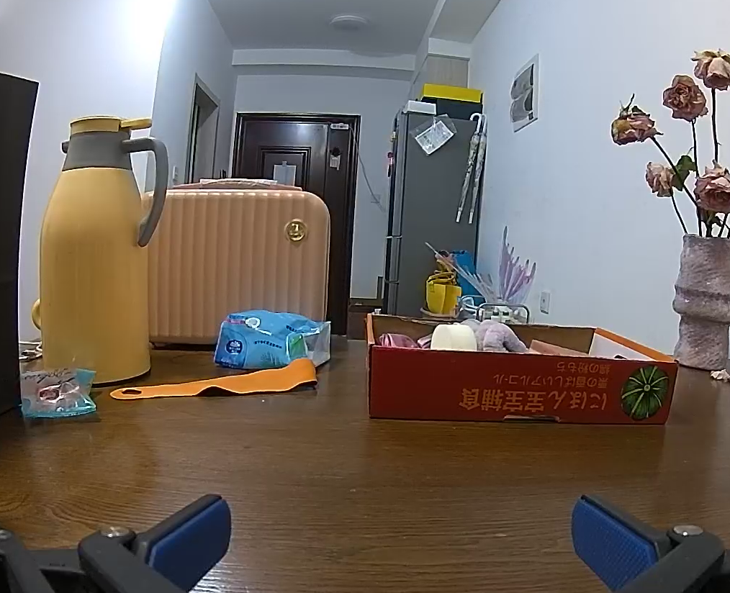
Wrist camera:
<question>What depth would a depth sensor at the camera report for the yellow thermos near 96,269?
[1] 27.1 centimeters
[2] 54.5 centimeters
[3] 109.6 centimeters
[4] 220.3 centimeters</question>
<answer>2</answer>
<question>Tell me whether the shallow red cardboard box near 521,391 is closer to the camera than the blue soft pack near 262,339.
[1] No
[2] Yes</question>
<answer>2</answer>
<question>Say the depth of point 471,358.
[1] 32.5 centimeters
[2] 48.8 centimeters
[3] 14.3 centimeters
[4] 21.6 centimeters</question>
<answer>2</answer>
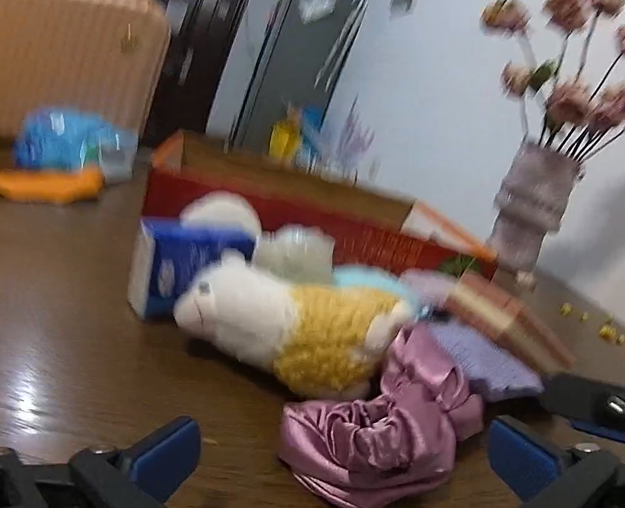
<question>What depth would a depth sensor at the camera report for the pink satin scrunchie near 374,440?
[1] 4.7 centimeters
[2] 8.7 centimeters
[3] 16.1 centimeters
[4] 29.9 centimeters</question>
<answer>3</answer>
<question>Tell me whether the yellow-and-white plush toy near 286,327 is closer to the camera than the blue tissue packet near 179,264.
[1] No
[2] Yes</question>
<answer>2</answer>
<question>Say the depth of the brown table near 3,327.
[1] 21.0 centimeters
[2] 11.6 centimeters</question>
<answer>1</answer>
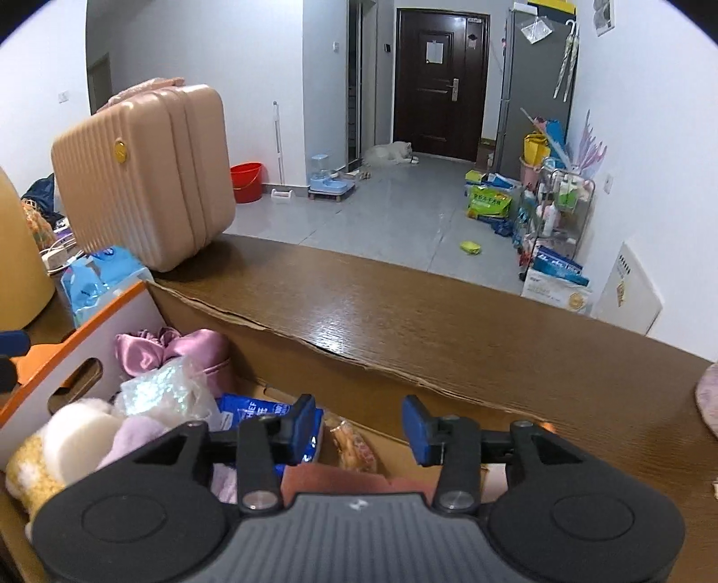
<question>What depth would a depth sensor at the camera report for the orange snack bag near 355,444?
[1] 18.6 centimeters
[2] 12.6 centimeters
[3] 40.5 centimeters
[4] 27.4 centimeters</question>
<answer>1</answer>
<question>Tell me whether point 331,426 is closer to the camera than point 331,89.
[1] Yes
[2] No</question>
<answer>1</answer>
<question>Say the depth of point 608,152.
[1] 224.2 centimeters
[2] 109.0 centimeters</question>
<answer>2</answer>
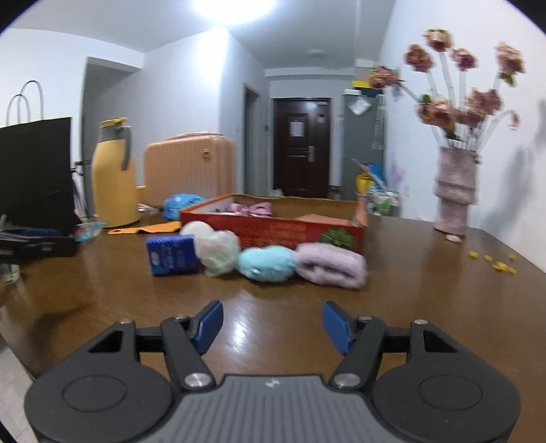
<question>What depth would a depth sensor at the camera report for the red box near 273,232?
[1] 39.7 centimeters
[2] 11.1 centimeters
[3] 21.0 centimeters</question>
<answer>1</answer>
<question>Tell me whether point 207,73 is closer to the camera than the folded lilac towel near 330,266.
[1] Yes
[2] No</question>
<answer>2</answer>
<question>Say the depth of point 272,112.
[1] 290.7 centimeters
[2] 455.4 centimeters
[3] 185.6 centimeters</question>
<answer>2</answer>
